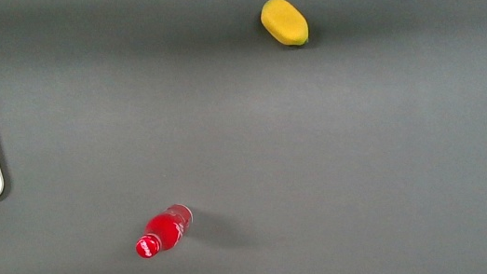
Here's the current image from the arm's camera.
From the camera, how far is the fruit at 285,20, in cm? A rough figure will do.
Approximately 53 centimetres
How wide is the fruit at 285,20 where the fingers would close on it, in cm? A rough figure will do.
Approximately 5 centimetres
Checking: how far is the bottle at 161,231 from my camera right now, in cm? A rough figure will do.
Approximately 49 centimetres
